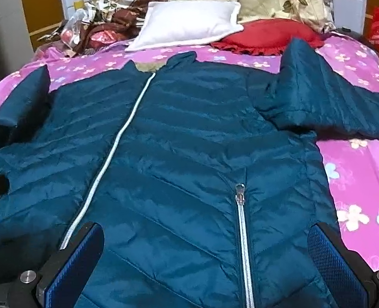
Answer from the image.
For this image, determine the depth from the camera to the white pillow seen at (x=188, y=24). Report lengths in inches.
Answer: About 32.3 inches
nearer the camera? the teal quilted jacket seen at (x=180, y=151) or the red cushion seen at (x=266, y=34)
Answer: The teal quilted jacket
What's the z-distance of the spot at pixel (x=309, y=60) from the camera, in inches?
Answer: About 14.4 inches
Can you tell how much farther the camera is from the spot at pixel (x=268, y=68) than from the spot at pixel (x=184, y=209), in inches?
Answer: About 13.6 inches
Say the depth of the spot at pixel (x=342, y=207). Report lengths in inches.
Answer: About 9.6 inches
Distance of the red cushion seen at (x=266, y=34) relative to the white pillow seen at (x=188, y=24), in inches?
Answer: About 11.7 inches
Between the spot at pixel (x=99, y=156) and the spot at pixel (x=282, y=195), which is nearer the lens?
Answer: The spot at pixel (x=282, y=195)
